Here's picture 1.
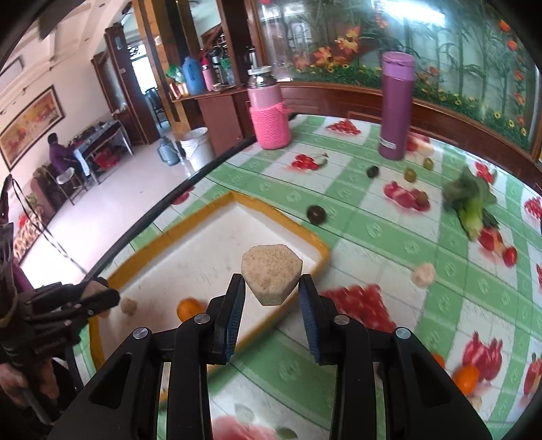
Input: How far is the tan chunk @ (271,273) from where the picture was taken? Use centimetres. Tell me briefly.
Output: About 10.3 centimeters from the camera.
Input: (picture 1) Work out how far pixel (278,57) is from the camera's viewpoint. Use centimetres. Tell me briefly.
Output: I'd say 103.7 centimeters.
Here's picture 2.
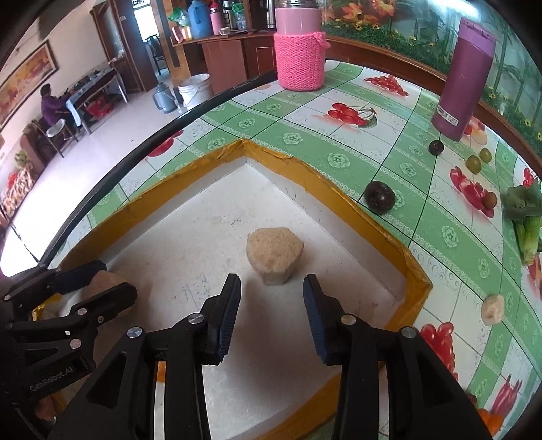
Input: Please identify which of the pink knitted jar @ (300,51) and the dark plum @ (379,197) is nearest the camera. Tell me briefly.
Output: Closer: the dark plum
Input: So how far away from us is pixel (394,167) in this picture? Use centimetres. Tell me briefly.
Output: 18.6 centimeters or so.
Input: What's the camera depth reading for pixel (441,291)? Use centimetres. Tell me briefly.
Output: It's 12.0 centimeters away.
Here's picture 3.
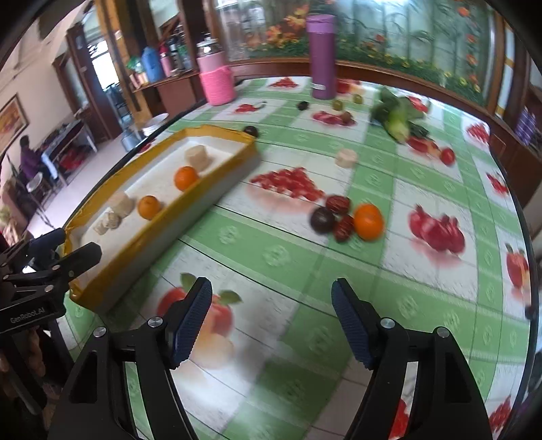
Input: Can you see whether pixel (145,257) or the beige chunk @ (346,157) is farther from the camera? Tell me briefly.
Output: The more distant is the beige chunk @ (346,157).
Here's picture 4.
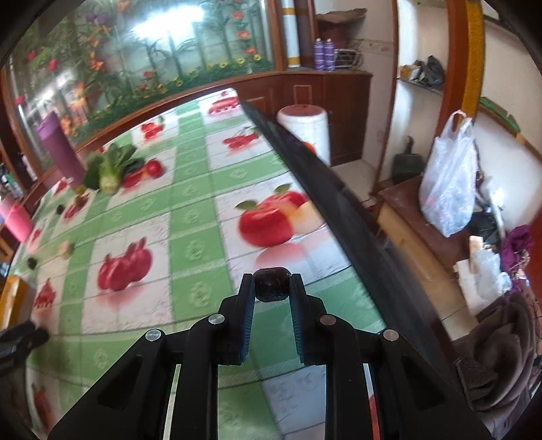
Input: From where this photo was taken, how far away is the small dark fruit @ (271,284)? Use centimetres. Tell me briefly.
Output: Estimated at 11.8 centimeters.
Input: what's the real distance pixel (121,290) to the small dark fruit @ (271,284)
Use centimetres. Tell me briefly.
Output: Around 16.9 centimeters, point to point.
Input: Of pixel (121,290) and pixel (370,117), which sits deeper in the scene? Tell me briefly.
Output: The farther one is pixel (370,117).
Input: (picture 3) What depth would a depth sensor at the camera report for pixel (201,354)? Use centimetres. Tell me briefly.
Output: The camera is 14.7 centimeters from pixel (201,354).
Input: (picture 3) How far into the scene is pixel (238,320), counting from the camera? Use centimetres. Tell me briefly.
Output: 16.3 centimeters from the camera.
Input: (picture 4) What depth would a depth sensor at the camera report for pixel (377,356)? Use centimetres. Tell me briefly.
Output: That's 5.8 centimeters.
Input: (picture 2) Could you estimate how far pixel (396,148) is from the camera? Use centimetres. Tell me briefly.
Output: Roughly 20.1 centimeters.
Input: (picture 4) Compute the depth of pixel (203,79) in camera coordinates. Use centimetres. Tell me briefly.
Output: 94.8 centimeters.
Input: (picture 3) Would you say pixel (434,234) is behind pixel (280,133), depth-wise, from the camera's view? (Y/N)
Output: N
